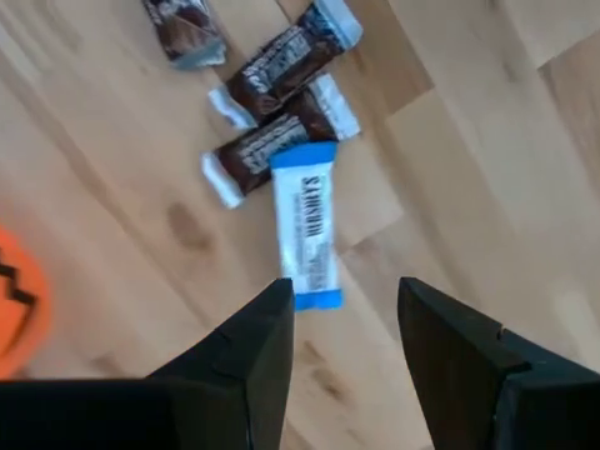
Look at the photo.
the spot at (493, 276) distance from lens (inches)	8.8
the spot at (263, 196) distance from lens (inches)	8.8
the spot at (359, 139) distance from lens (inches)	8.2
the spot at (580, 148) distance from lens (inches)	7.8
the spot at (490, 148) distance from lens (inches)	8.0
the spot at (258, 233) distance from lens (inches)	9.0
